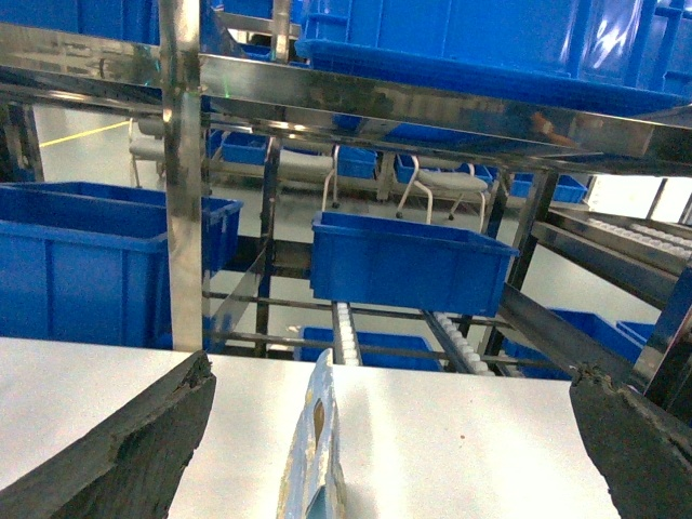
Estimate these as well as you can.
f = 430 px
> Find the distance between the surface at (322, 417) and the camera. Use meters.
Its depth is about 0.306 meters.
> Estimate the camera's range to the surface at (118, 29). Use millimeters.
Looks like 650 millimeters.
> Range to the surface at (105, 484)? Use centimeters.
Somewhere near 6.5 centimeters.
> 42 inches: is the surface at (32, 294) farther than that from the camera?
Nope.
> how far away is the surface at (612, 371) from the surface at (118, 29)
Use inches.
The distance is about 37.5 inches.
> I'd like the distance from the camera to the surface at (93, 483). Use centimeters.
Somewhere near 6.3 centimeters.
